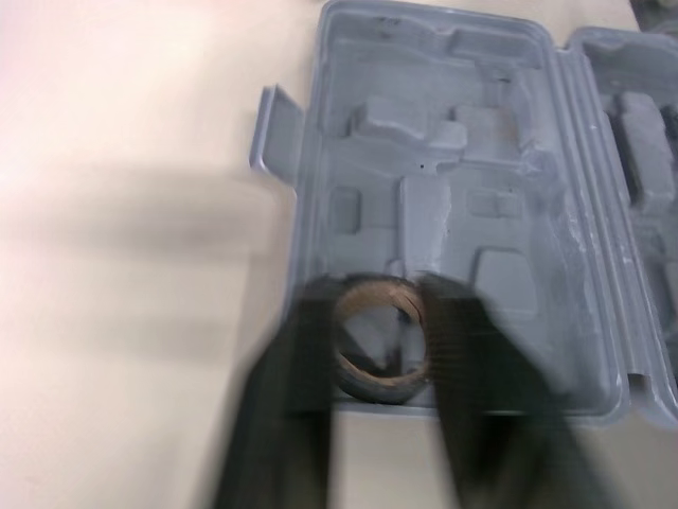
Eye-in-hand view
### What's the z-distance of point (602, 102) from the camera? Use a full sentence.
The depth of point (602, 102) is 211 mm.

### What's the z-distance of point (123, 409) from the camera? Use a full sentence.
The depth of point (123, 409) is 139 mm.

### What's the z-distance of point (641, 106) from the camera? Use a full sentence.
The depth of point (641, 106) is 206 mm.

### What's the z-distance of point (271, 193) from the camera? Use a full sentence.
The depth of point (271, 193) is 181 mm.

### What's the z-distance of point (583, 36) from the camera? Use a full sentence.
The depth of point (583, 36) is 217 mm.

